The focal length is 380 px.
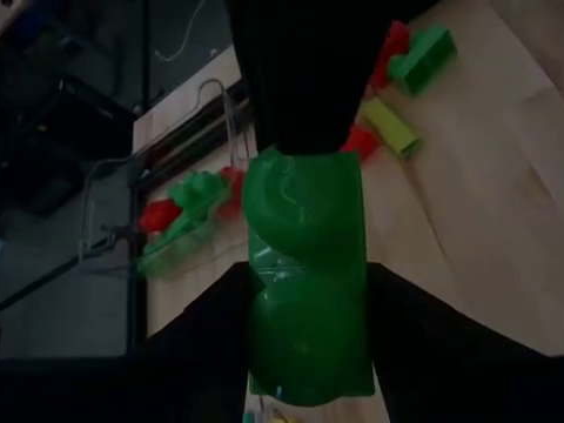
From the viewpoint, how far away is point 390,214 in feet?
1.21

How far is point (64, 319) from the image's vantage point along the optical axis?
89.61 inches

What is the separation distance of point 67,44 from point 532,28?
3828 millimetres

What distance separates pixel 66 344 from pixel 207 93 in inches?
84.40

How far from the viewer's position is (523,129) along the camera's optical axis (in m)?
0.33

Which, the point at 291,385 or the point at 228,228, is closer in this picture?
the point at 291,385

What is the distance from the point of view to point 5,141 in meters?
2.46

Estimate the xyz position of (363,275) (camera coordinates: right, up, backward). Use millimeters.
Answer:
(19, -15, -91)

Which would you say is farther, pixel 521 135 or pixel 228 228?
pixel 228 228

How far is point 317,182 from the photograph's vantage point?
0.278ft

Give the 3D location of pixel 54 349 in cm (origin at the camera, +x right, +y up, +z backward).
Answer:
(-134.5, -81.7, -221.4)

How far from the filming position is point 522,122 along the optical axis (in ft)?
1.07

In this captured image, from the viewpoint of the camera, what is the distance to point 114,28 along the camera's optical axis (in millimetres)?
3289

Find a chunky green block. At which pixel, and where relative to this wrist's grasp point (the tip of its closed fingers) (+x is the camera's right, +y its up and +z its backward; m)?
(306, 270), offset (-0.004, 0.006, 0.022)

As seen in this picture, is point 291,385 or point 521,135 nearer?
point 291,385

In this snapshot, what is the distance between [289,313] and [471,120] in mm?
342

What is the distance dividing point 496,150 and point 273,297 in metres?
0.32

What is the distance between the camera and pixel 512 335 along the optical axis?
0.28 metres
